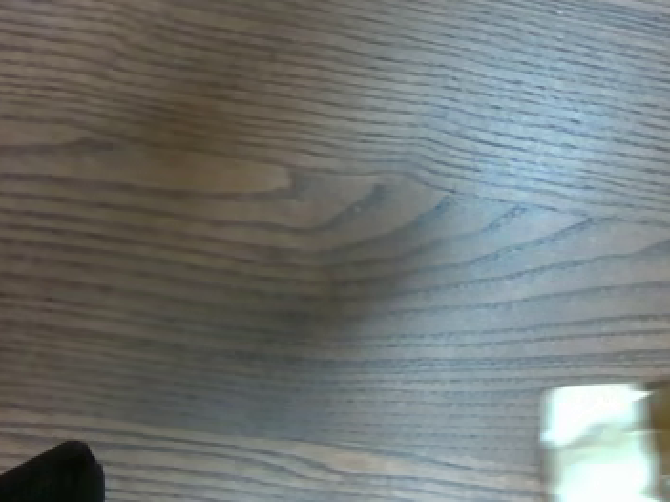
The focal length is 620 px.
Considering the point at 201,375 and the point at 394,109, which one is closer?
the point at 394,109

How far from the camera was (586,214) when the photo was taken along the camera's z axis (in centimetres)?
26.3

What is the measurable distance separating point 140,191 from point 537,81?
17.3cm

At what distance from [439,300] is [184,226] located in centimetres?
11.4

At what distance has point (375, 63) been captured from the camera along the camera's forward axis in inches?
10.17

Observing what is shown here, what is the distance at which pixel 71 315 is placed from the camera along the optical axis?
0.927ft

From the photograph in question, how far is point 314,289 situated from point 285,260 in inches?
0.69

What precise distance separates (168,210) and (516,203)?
0.148 metres

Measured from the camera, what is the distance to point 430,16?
0.254 m

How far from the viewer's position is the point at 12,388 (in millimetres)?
289

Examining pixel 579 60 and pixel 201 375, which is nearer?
pixel 579 60

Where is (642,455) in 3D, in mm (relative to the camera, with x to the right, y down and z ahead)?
(147, 98, 279)

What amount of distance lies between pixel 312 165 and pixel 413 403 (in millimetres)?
116

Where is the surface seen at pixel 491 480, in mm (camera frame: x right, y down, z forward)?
(74, 109, 285)

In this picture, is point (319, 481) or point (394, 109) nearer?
point (394, 109)

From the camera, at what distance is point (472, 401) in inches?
11.00

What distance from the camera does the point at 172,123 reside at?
0.876ft

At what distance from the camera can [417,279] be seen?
27.2cm

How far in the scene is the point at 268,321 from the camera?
279 millimetres

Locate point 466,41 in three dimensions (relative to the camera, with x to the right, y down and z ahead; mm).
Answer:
(55, -88, 255)

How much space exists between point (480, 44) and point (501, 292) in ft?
0.351
